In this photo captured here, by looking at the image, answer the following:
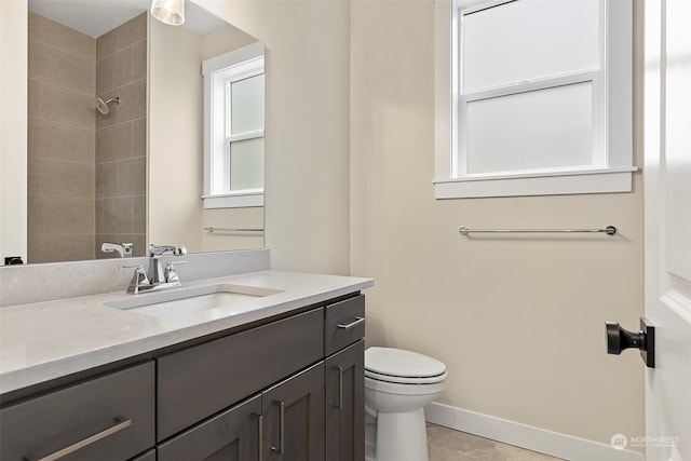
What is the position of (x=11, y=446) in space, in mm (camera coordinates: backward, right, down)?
(-566, -485, 313)

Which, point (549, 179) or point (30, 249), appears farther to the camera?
point (549, 179)

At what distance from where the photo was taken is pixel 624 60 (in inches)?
66.2

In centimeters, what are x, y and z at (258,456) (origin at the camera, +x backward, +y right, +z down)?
(-99, -22, 57)

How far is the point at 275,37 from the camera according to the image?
2.00m

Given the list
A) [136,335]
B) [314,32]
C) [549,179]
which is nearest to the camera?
[136,335]

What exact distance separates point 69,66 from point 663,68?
146 centimetres

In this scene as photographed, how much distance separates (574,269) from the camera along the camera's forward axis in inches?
71.3

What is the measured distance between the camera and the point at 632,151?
1666mm

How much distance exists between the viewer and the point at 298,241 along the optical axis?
84.3 inches

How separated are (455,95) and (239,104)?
3.76 feet

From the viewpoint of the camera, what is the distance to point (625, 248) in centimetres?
170

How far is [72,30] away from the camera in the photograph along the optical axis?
1204 mm

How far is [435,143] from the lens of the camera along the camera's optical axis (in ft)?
6.99

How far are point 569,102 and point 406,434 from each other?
172 centimetres

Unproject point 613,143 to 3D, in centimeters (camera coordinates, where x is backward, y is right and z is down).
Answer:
(-171, 117, -38)

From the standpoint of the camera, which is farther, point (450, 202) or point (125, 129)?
point (450, 202)

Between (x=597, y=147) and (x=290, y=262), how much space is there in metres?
1.58

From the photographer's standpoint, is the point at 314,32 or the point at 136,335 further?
the point at 314,32

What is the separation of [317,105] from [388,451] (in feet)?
5.98

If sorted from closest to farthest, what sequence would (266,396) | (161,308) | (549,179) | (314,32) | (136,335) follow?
(136,335) → (266,396) → (161,308) → (549,179) → (314,32)

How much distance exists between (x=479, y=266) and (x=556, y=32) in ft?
3.94

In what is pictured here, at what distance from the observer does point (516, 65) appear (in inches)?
78.9
